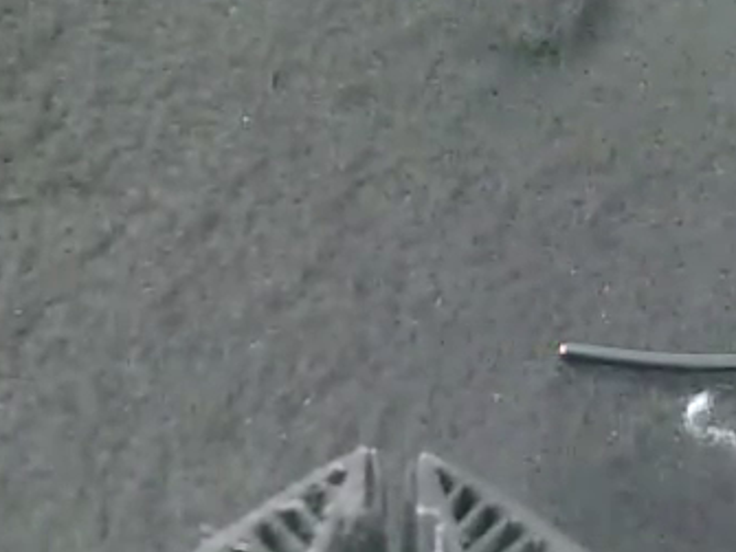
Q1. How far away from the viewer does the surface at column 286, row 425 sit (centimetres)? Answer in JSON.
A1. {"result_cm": 18.4}

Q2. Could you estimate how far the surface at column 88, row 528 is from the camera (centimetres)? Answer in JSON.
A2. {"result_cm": 18.0}

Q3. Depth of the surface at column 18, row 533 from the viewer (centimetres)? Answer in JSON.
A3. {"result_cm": 18.1}

